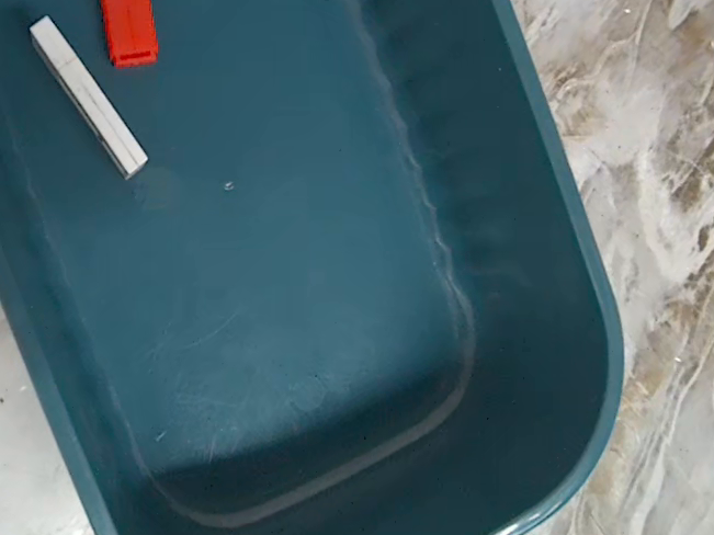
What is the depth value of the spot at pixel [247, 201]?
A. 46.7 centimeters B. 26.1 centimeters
B
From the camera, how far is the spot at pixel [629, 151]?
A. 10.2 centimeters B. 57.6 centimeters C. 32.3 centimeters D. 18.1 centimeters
C
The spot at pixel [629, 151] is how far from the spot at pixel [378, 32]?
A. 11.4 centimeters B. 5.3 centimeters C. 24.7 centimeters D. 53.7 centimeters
A
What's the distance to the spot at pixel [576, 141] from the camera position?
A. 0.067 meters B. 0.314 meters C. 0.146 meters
B
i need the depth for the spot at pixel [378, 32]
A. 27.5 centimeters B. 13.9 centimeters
A
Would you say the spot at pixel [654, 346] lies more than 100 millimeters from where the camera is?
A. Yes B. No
A
